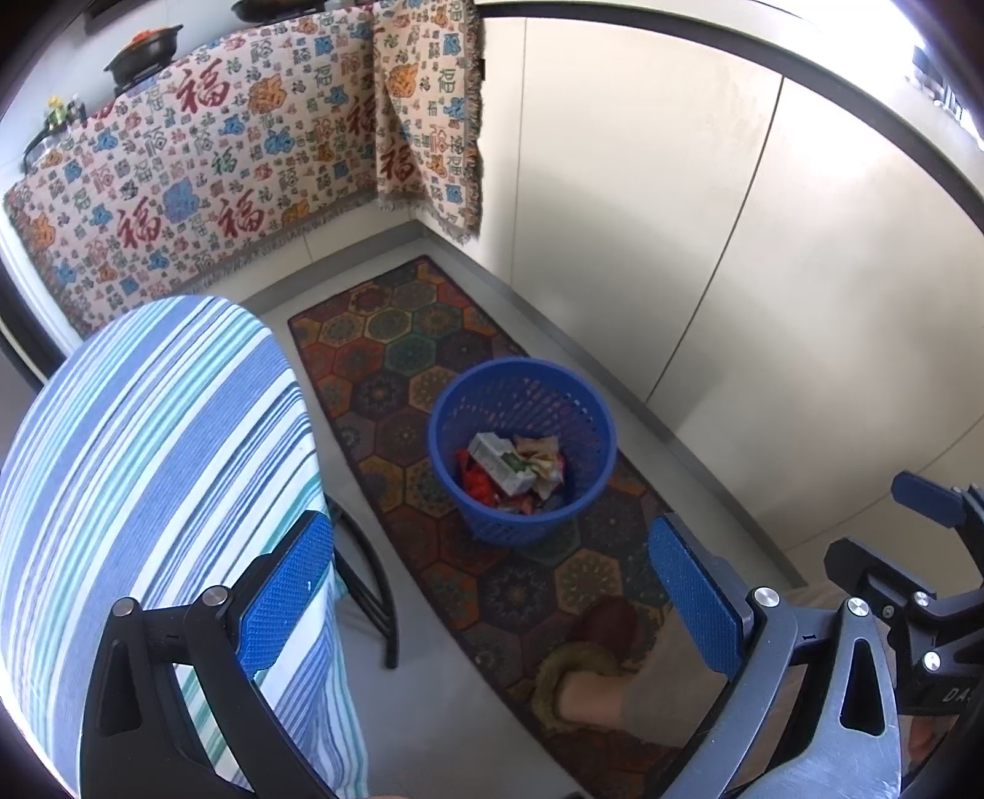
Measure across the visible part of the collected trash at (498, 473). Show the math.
Physical size ≈ 17.2 cm
Edges: (460, 473), (563, 474)
Apparent size = sqrt((563 - 460)^2 + (474 - 473)^2) = 103 px
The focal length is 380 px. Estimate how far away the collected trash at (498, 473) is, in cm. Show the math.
Distance from the camera = focal length * physical size / apparent size = 380 * 17.2 / 103 = 63.5 cm
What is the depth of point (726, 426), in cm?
46.1
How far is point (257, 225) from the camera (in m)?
0.73
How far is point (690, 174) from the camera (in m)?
0.33
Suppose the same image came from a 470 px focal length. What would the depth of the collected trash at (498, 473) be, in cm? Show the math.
Distance from the camera = focal length * physical size / apparent size = 470 * 17.2 / 103 = 78.5 cm
